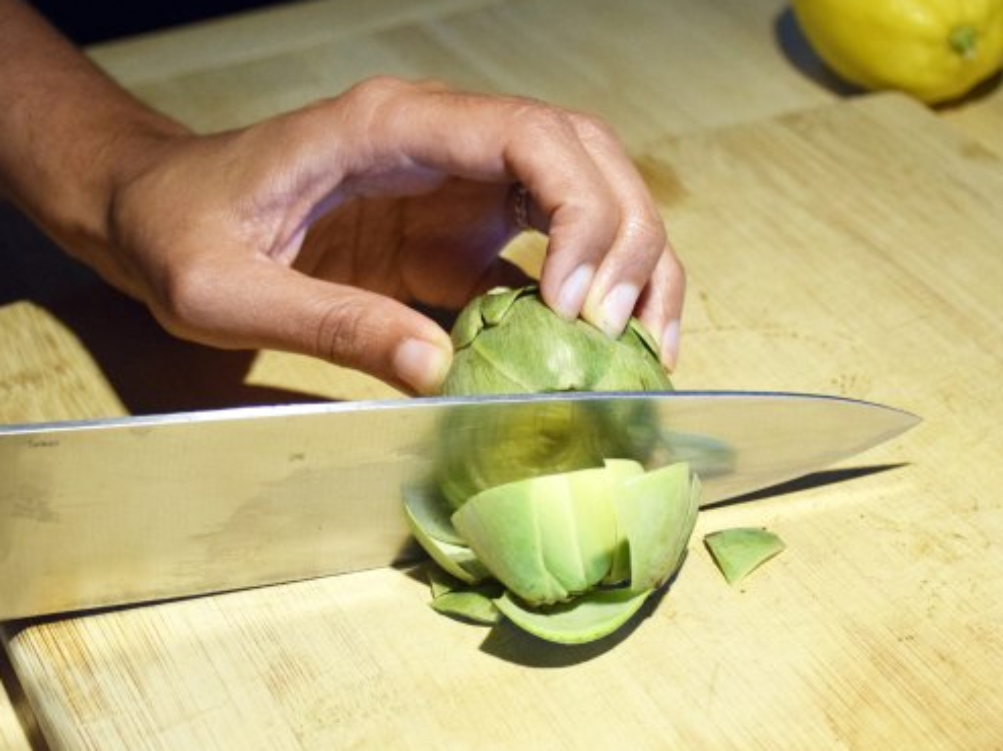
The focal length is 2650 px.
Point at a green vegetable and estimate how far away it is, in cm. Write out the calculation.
Position in the image: (555, 482)
Edges: (514, 291), (591, 640)
Span in pixels = √((591 − 514)² + (640 − 291)²) = 357 px
Real span ≈ 7.6 cm
Distance from the camera = focal length × real span / span in pixels = 2650 × 7.6 / 357 = 56.4 cm
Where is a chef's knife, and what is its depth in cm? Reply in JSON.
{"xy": [287, 490], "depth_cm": 56.3}
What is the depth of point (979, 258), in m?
0.668
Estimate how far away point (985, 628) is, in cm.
56.2
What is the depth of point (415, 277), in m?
0.654
